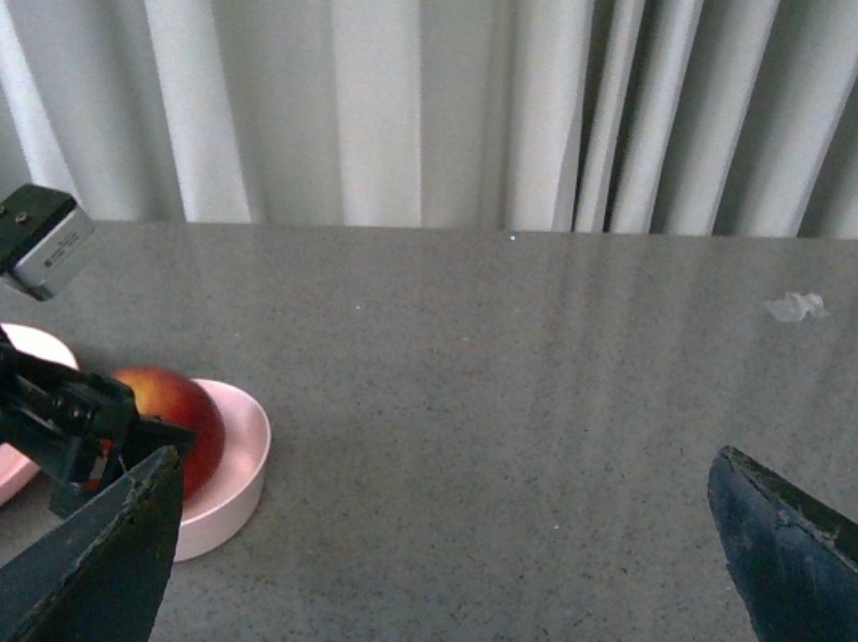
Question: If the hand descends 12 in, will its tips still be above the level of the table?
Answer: no

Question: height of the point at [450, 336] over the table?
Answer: roughly 0.0 in

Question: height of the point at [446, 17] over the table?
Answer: roughly 8.7 in

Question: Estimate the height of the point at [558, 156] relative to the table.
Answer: roughly 3.7 in

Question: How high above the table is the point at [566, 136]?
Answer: roughly 4.5 in

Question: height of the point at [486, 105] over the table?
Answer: roughly 5.4 in

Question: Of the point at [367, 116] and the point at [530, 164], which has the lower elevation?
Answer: the point at [530, 164]

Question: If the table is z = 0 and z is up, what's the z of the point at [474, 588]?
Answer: roughly 0.0 in

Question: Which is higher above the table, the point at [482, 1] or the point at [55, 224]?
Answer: the point at [482, 1]

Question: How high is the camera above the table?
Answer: roughly 12.0 in

